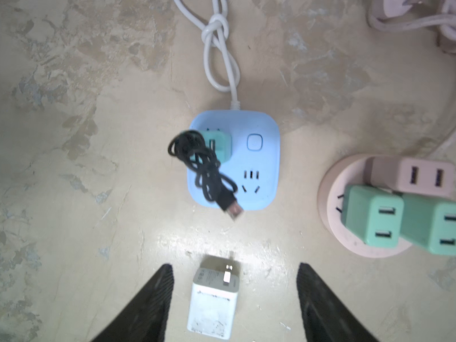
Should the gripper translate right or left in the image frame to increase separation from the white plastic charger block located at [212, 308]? right
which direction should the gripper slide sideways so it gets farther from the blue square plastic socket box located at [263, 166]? left
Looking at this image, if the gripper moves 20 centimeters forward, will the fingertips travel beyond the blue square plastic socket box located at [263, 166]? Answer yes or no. yes
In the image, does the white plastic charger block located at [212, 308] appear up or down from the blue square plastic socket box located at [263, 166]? down
